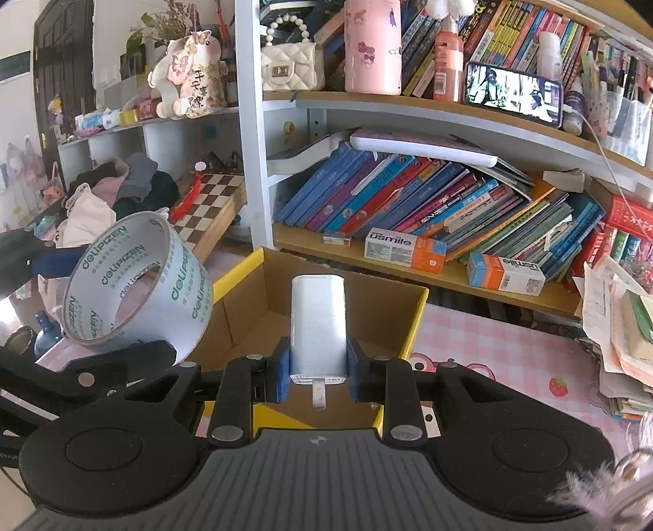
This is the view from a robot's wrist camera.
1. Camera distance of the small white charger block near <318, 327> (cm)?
Depth: 13 cm.
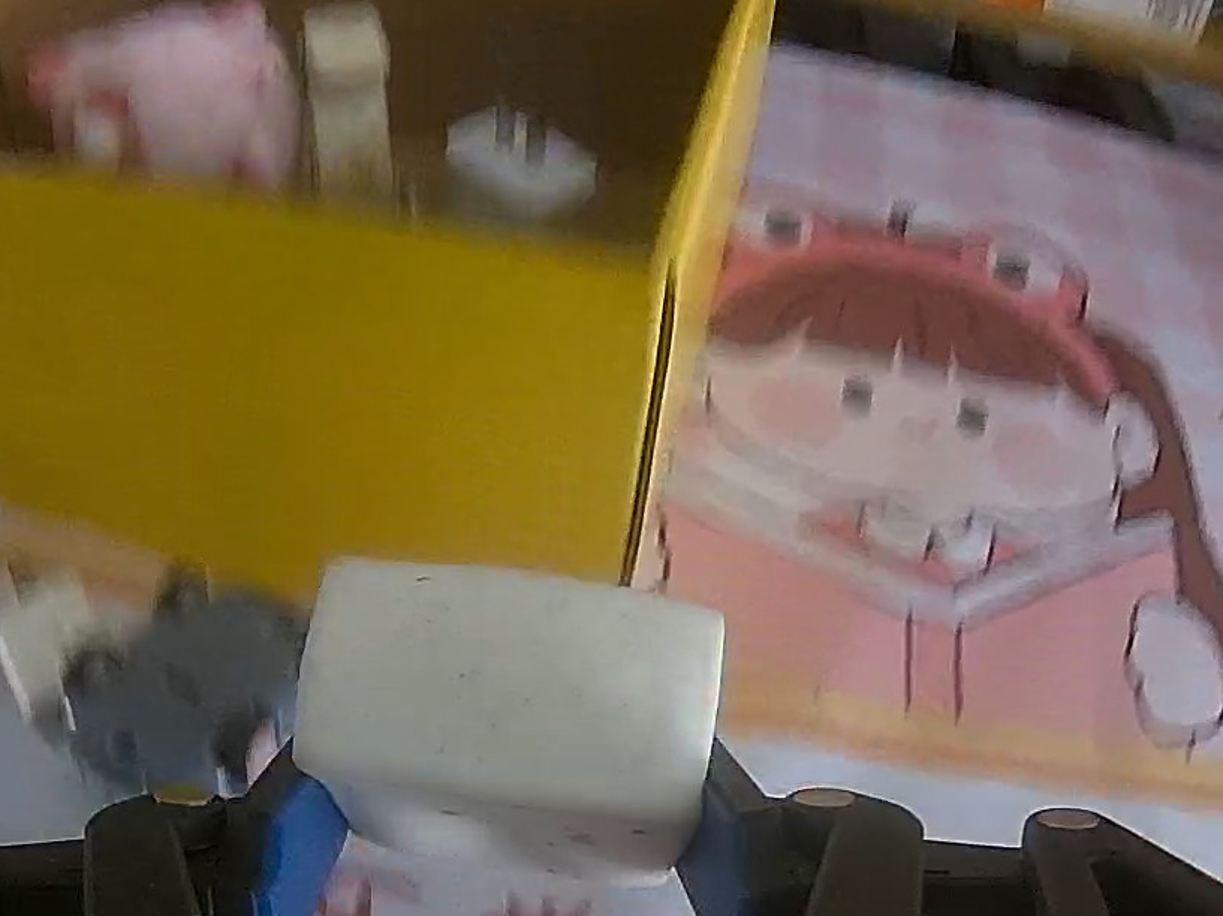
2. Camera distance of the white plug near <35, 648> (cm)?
Depth: 23 cm.
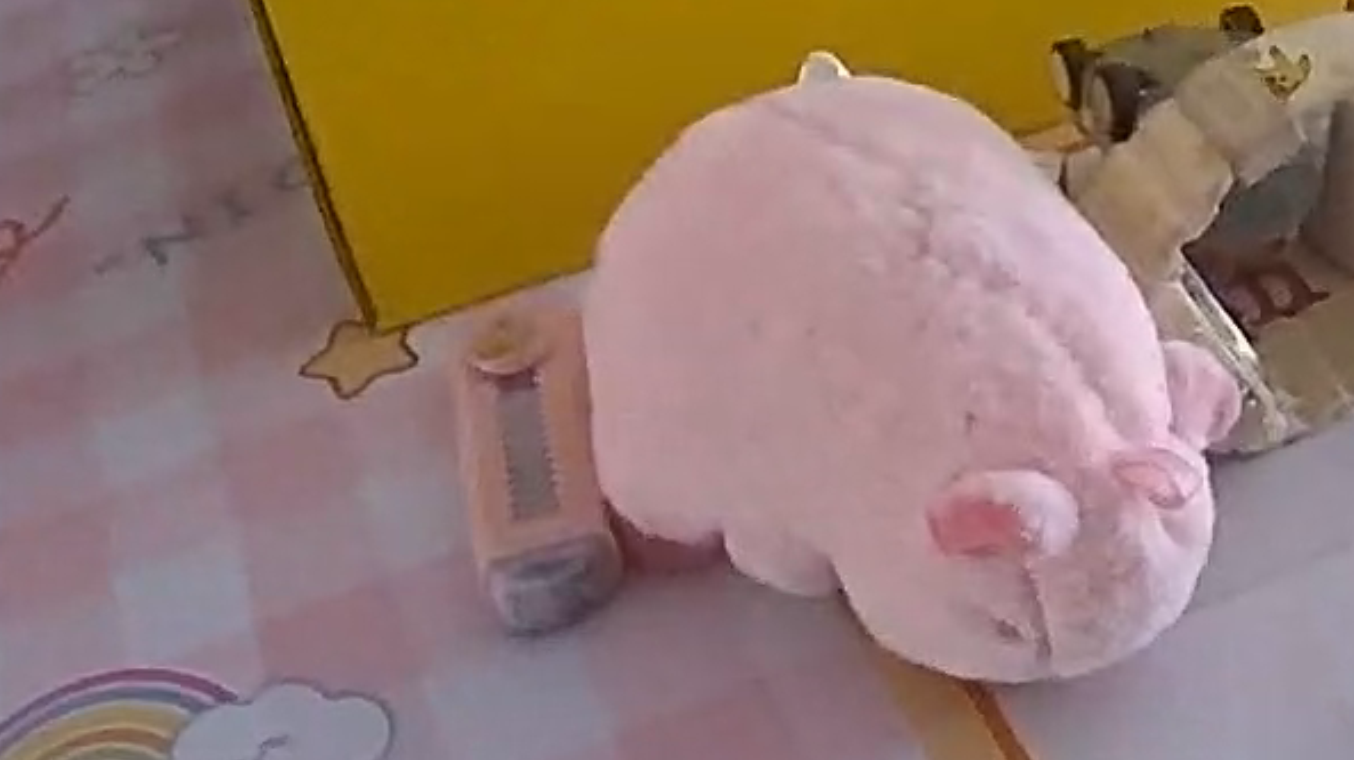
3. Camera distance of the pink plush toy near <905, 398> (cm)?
Depth: 23 cm.
